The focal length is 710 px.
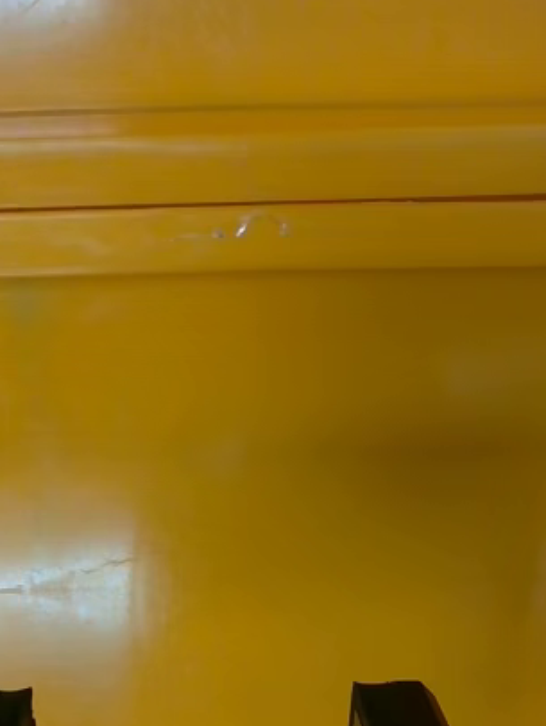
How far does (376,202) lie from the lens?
0.16m

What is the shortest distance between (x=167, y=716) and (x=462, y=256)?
0.756 feet

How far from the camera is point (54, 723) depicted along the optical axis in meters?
0.29

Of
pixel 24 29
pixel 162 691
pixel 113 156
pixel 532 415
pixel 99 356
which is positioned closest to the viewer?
pixel 113 156

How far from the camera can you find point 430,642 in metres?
0.29

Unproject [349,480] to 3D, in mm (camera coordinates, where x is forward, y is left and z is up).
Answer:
(260, -28, -43)

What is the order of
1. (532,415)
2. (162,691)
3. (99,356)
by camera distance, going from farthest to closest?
1. (162,691)
2. (532,415)
3. (99,356)

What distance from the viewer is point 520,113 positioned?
22.0cm

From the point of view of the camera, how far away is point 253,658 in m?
0.28

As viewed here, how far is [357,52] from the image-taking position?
21.2 cm

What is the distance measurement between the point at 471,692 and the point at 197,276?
212mm

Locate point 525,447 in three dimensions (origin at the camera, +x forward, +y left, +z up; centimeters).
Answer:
(26.2, -9.0, -3.1)

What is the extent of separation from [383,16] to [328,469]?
148 millimetres

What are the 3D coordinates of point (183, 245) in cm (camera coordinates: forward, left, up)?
(16.1, 2.1, 2.7)

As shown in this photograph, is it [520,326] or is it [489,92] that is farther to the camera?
[520,326]

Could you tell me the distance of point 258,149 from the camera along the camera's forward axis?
0.16 metres

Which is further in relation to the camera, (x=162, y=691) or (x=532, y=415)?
(x=162, y=691)

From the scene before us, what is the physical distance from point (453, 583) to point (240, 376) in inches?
4.79

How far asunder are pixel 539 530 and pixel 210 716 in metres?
0.15

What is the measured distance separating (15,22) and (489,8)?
0.453 feet

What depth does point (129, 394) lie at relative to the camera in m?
0.24

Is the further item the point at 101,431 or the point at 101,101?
the point at 101,431

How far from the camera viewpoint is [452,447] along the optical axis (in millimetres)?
259
